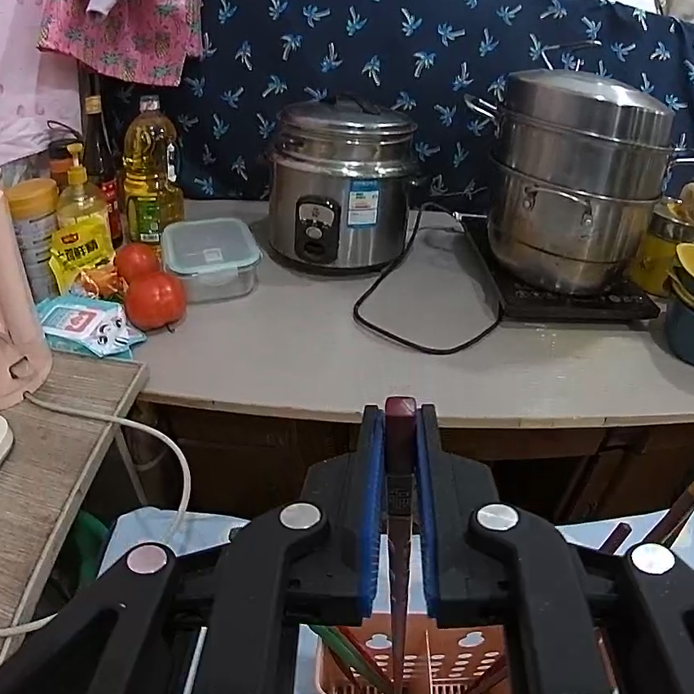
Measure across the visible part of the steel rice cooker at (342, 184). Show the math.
Actual size: about 22.2 cm
Opposite edges: (272, 172), (407, 195)
Apparent size = sqrt((407 - 272)^2 + (195 - 172)^2) = 137 px
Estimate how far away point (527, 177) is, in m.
0.701
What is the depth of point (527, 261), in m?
0.758
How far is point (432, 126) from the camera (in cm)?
100.4
